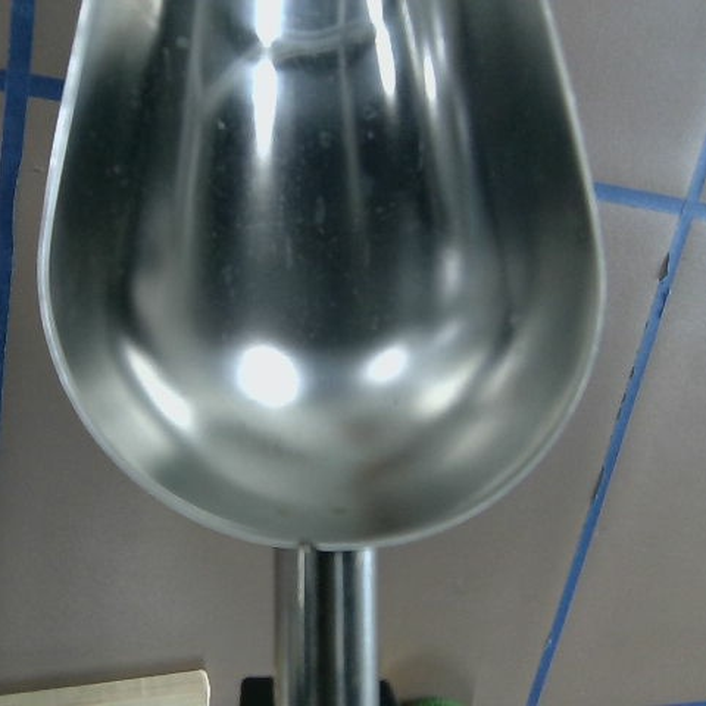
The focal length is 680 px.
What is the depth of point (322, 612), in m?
0.08
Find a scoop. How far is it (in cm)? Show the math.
Location: (321, 265)
Opposite edges: (52, 353), (593, 353)
Size in pixels = 593 - 52 = 541 px
True size ≈ 8.7 cm
Depth = focal length * true size / size in pixels = 680 * 8.7 / 541 = 10.9 cm
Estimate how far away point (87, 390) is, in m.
0.10
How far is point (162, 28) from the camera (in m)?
0.13
